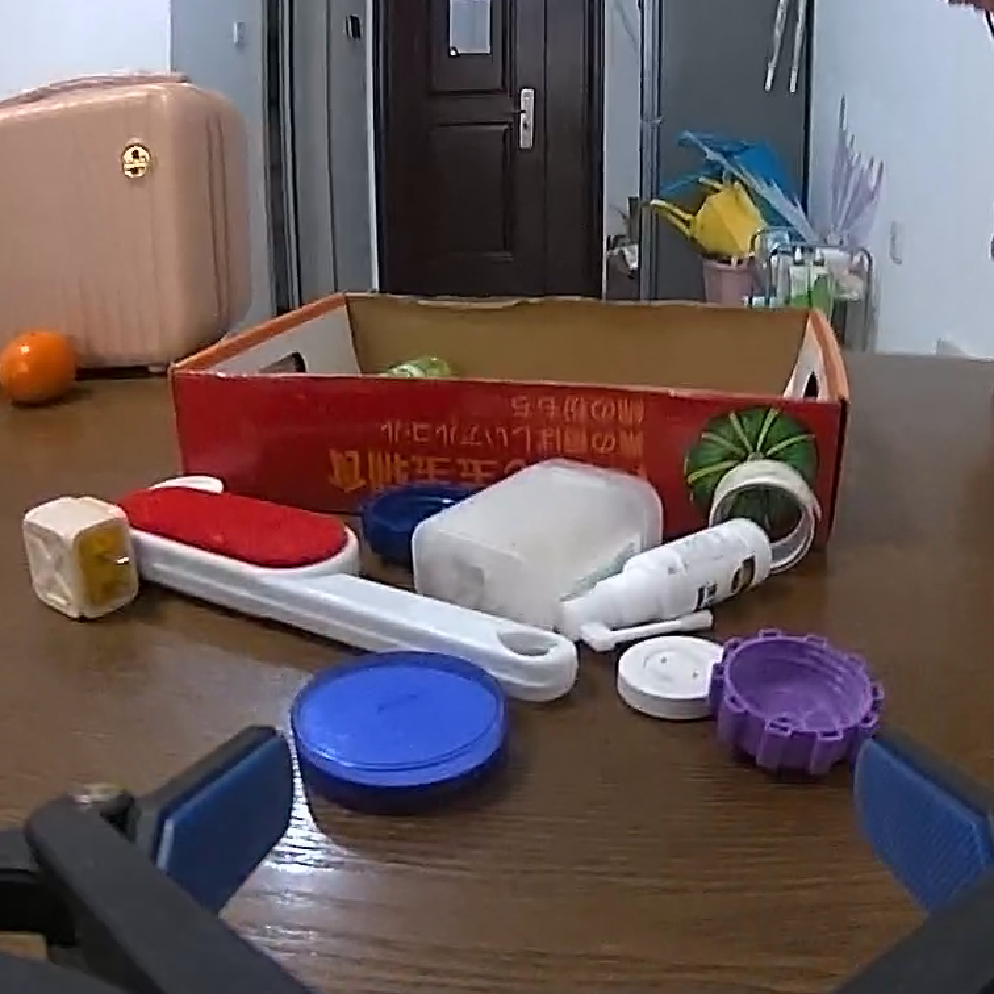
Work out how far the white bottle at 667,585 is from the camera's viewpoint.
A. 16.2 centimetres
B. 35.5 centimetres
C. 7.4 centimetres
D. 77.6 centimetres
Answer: B
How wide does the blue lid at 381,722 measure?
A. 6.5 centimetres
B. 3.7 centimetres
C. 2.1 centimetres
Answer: A
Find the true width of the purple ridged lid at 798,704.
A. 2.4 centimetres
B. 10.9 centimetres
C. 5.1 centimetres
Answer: C
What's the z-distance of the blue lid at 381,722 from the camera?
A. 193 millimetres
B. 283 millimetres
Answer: B
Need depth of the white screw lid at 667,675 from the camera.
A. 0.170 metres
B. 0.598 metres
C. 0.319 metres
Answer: C
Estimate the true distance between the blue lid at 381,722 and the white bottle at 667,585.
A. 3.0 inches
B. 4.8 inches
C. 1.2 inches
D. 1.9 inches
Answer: B
